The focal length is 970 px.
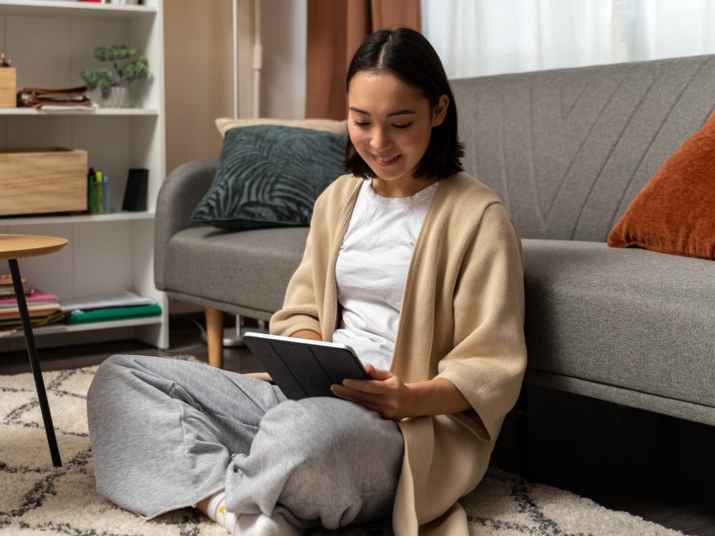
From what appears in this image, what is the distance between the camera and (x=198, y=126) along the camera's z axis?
3490 millimetres

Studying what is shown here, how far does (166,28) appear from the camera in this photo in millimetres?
3401

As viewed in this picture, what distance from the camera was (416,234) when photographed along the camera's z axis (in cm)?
156

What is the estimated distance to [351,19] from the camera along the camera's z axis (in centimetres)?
316

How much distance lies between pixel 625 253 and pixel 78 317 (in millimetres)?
1852

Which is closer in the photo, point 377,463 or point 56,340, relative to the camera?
point 377,463

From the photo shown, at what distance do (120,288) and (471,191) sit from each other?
206cm

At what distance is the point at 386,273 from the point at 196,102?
6.91 feet

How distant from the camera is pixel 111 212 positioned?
10.2ft

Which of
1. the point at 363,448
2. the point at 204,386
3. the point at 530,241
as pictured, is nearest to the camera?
the point at 363,448

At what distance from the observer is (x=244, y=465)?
4.48 feet

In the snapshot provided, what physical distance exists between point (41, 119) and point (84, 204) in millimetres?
395

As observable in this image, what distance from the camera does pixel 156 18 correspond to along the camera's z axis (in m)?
3.01

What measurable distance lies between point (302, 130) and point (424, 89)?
1.22 m

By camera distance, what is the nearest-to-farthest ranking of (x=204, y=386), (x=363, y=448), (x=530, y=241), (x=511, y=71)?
(x=363, y=448)
(x=204, y=386)
(x=530, y=241)
(x=511, y=71)

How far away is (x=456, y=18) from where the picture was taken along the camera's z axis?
3.03m

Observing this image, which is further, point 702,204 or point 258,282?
point 258,282

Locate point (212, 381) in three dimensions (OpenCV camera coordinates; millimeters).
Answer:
(-246, 193, 1634)

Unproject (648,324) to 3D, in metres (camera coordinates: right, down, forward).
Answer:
(0.44, 0.09, 1.49)

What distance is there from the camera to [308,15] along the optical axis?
3.44m

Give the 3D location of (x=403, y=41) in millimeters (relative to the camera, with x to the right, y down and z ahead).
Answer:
(70, -341, 1458)

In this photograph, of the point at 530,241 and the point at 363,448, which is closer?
the point at 363,448

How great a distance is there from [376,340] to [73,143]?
199 centimetres
